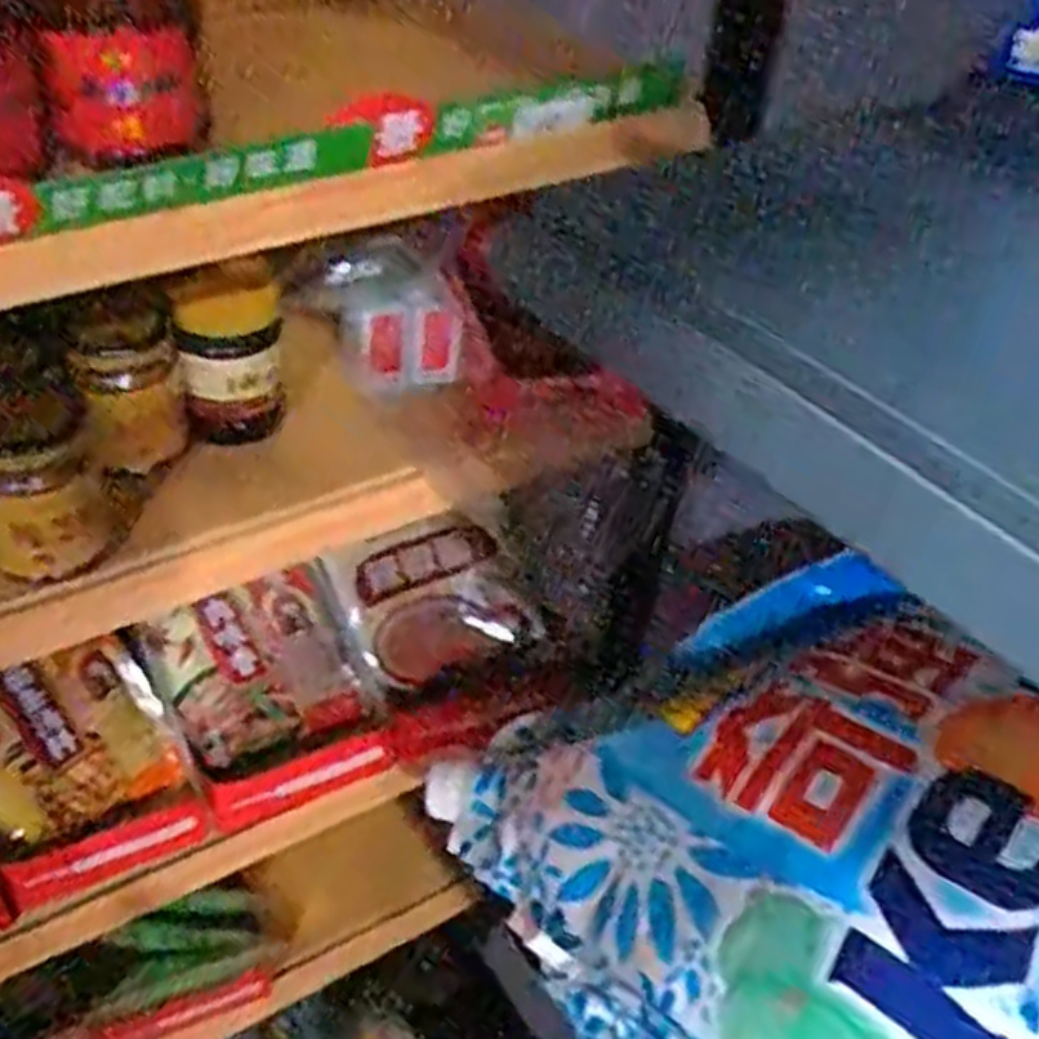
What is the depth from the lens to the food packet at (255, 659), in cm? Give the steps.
Edges: (168, 706), (343, 637)
Real span across the line of sight ≈ 15.8 cm
Apparent span = sqrt((343 - 168)^2 + (706 - 637)^2) = 188 px
Focal length ≈ 1120 px
Depth = focal length * real span / apparent span = 1120 * 15.8 / 188 = 94.1 cm
